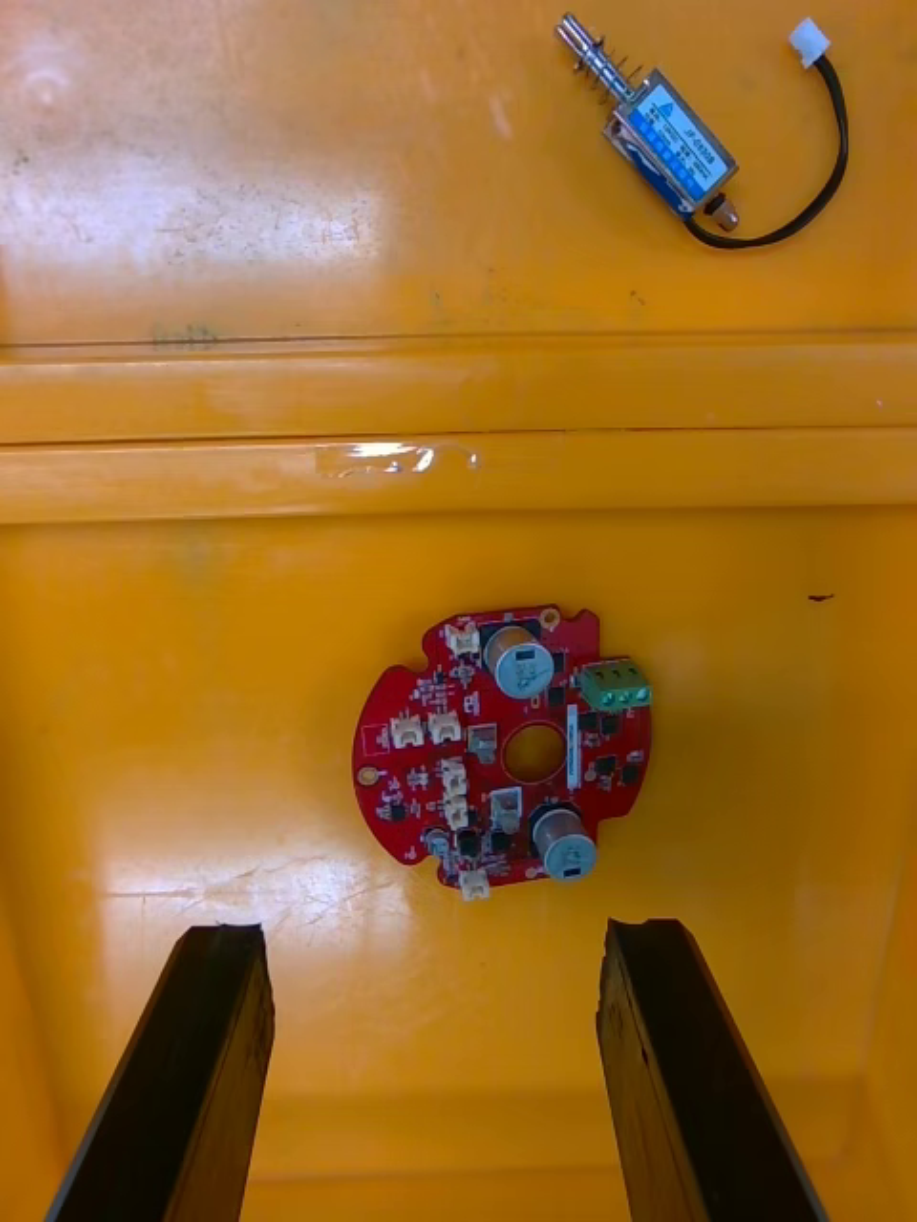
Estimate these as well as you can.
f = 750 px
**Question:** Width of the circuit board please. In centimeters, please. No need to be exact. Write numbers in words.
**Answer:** Nine centimetres

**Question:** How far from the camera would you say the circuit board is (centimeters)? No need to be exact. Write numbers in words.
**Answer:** Twenty-two centimetres

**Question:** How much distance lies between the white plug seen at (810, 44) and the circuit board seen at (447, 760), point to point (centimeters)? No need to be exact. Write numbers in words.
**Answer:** Twenty centimetres

